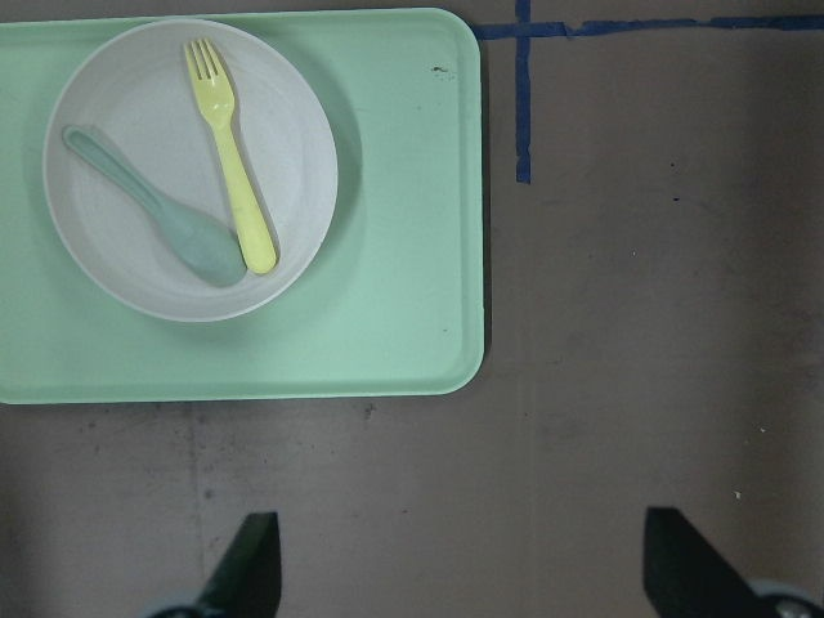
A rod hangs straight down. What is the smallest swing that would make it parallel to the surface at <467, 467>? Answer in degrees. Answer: 90°
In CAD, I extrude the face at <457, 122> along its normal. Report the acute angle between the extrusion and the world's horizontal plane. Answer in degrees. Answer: 84°
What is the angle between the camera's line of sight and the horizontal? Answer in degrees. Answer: 83°
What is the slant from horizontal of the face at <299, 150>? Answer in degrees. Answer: 3°
